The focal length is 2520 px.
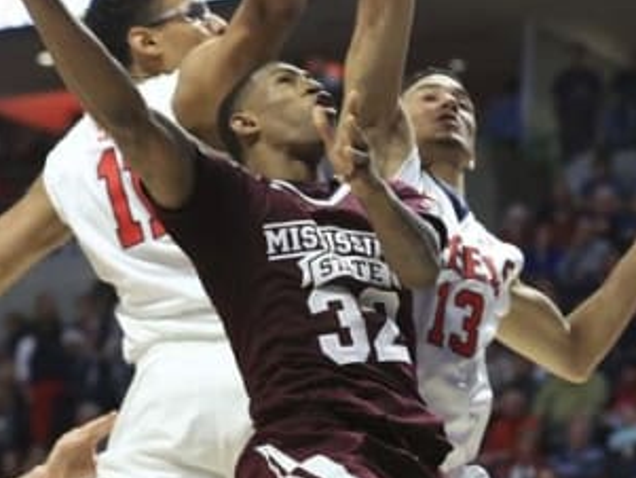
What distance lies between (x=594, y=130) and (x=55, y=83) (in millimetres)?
6549

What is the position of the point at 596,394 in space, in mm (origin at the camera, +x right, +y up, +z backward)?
(1737, -967, -15685)

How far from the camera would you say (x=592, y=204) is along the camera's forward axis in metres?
18.0

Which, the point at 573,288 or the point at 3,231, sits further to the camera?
the point at 573,288

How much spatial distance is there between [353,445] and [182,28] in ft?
4.18

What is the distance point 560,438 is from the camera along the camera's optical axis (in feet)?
50.8

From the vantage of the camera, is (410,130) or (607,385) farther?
(607,385)

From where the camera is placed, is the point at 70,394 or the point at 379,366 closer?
the point at 379,366

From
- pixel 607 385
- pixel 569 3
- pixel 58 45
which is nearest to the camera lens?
pixel 58 45

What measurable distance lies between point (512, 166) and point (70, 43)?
627 inches

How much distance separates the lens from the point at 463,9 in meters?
21.3

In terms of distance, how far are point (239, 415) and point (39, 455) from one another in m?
11.8

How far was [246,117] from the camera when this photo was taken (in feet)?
16.5

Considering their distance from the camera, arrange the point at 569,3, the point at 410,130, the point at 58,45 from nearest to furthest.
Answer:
1. the point at 58,45
2. the point at 410,130
3. the point at 569,3

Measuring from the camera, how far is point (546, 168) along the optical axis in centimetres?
1998

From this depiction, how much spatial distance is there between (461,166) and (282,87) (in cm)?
103

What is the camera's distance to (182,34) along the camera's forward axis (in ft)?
18.1

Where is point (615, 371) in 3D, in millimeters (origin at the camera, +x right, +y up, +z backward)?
(1895, -840, -16020)

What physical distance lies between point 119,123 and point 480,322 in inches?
50.4

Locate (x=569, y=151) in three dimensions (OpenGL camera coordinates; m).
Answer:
(1.97, 0.69, -19.73)

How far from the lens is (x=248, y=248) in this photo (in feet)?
15.6

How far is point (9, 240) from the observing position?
5490 mm

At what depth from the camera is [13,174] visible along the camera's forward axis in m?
22.2
